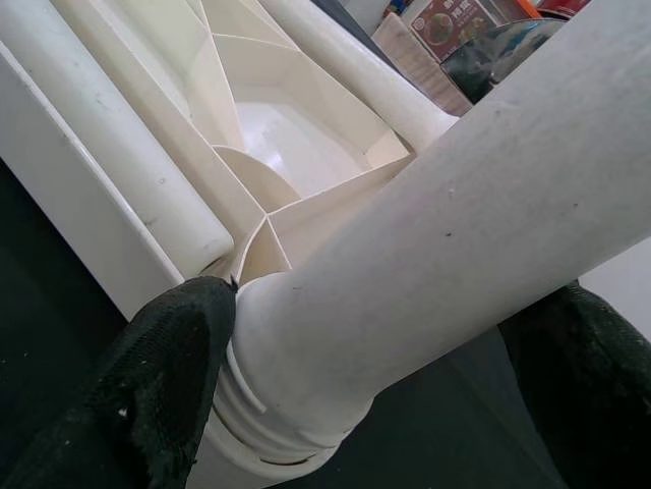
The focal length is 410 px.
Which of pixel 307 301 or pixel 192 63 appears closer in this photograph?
pixel 307 301

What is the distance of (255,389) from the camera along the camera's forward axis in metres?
0.091

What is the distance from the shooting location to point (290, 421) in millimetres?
91

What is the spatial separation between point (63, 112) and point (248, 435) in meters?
0.098

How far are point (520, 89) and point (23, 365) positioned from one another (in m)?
0.132

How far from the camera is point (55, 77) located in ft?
0.375

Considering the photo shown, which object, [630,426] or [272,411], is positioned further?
[272,411]

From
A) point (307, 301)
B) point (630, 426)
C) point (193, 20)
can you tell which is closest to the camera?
point (630, 426)

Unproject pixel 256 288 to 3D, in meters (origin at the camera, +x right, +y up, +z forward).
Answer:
(-0.016, -0.011, 0.095)

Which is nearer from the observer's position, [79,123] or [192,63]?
[79,123]

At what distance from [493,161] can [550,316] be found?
0.030m

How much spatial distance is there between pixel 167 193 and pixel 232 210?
0.025 m

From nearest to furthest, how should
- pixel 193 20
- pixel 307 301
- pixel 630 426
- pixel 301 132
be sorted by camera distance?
pixel 630 426
pixel 307 301
pixel 193 20
pixel 301 132

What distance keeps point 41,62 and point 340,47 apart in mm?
257

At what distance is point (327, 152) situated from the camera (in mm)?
321

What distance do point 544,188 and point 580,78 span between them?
0.052ft

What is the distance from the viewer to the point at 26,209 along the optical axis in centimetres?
12.9

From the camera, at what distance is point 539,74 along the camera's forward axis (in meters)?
0.062

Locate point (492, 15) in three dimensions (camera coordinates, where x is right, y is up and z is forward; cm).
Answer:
(44.3, 59.5, 108.6)

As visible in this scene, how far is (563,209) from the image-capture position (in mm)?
60

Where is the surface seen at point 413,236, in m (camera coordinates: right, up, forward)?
(0.015, 0.001, 0.070)

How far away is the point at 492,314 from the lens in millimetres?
71

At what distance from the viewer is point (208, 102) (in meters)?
0.209
